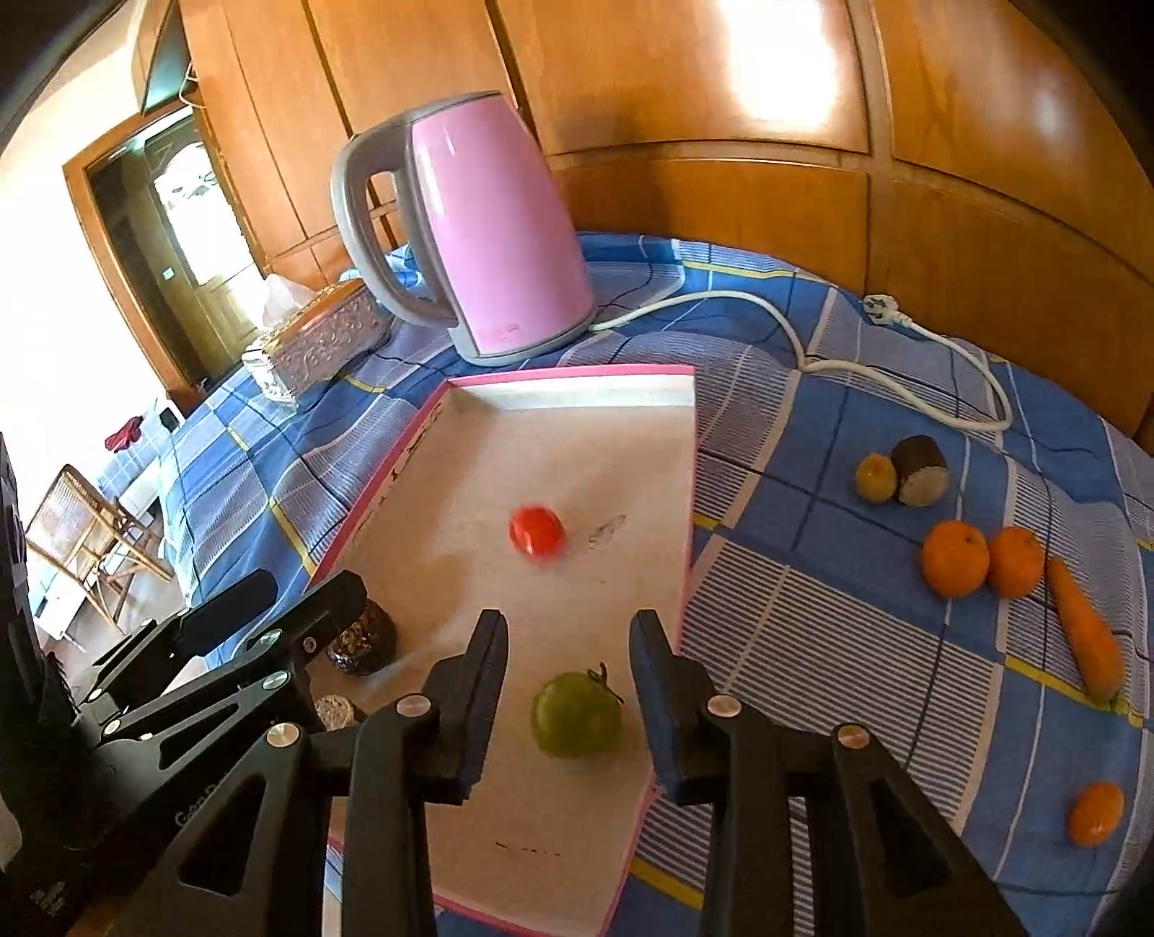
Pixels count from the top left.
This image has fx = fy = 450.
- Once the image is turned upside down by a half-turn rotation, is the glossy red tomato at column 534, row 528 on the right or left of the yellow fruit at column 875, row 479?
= right
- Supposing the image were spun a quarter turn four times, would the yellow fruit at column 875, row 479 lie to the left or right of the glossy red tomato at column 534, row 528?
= right
